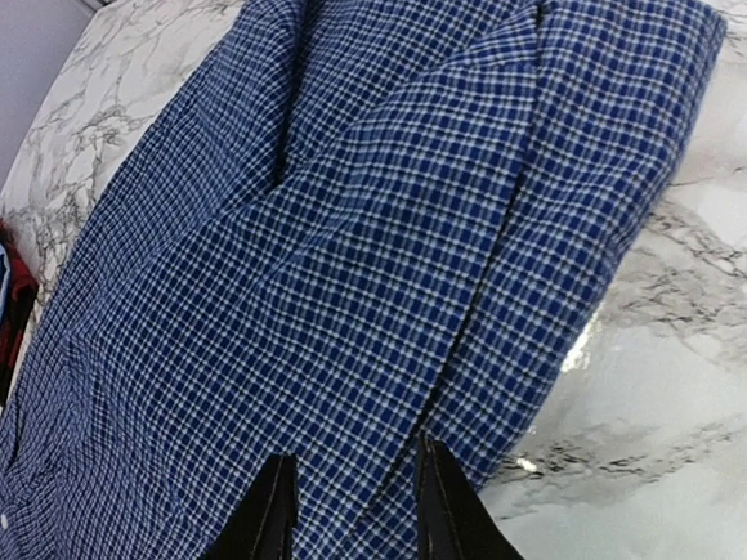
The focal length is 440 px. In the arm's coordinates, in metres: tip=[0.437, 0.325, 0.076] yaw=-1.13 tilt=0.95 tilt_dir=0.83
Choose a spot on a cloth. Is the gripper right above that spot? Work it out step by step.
Cloth: pixel (357, 245)
Where the gripper would land: (427, 452)
Error right in the picture ≈ -0.013 m
Error up in the picture ≈ 0.074 m
Picture right, in the arm's axes = (cos(yaw), sin(yaw)) = (cos(-1.13), sin(-1.13)) = (0.427, -0.904)
Picture up, in the arm's axes = (-sin(yaw), cos(yaw)) = (0.904, 0.427)
Move = error right × picture right + error up × picture up = -0.013 × (0.427, -0.904) + 0.074 × (0.904, 0.427) = (0.061, 0.043) m
Target = tip + move = (0.437, 0.325) + (0.061, 0.043) = (0.498, 0.368) m
Length of the move = √(0.061² + 0.043²) = 0.075 m
Lined up (within 0.02 m)? 0.075 ≥ 0.02, so no
